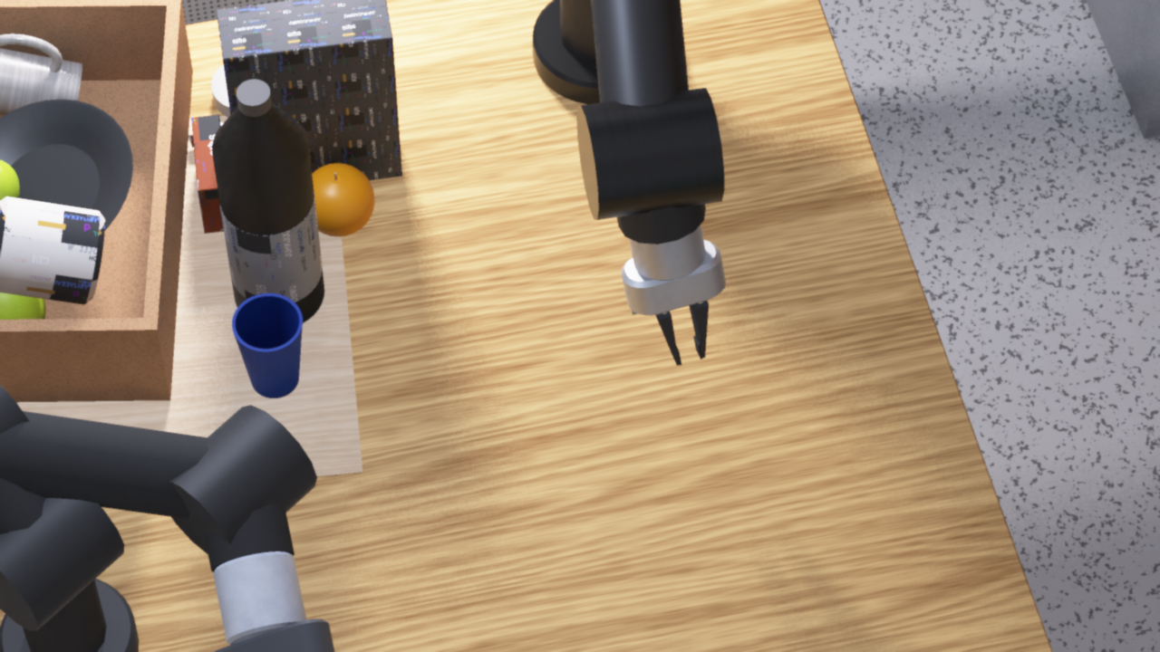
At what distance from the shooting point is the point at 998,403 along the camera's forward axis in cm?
366.5

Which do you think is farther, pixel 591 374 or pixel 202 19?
pixel 202 19

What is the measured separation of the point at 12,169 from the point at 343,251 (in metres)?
0.329

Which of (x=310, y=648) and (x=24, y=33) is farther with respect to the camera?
(x=24, y=33)

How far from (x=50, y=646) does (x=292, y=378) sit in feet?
1.205

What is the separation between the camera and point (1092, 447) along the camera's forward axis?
3.630 metres

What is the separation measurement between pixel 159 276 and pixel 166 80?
233 millimetres

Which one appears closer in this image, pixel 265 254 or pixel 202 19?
pixel 265 254

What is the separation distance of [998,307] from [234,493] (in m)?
1.470

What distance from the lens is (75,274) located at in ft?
9.105

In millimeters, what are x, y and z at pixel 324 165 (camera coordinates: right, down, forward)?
(-251, -159, 2977)

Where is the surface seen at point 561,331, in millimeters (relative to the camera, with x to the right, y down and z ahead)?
(-18, 6, 2912)

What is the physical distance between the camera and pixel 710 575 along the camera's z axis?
9.064 ft

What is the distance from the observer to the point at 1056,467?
361.4 cm

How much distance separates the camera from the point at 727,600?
2.748 metres

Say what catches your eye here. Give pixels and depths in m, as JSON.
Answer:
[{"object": "box", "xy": [206, 171], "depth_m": 2.926}]

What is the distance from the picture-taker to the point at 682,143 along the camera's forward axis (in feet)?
8.555

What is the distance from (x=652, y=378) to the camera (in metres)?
2.883
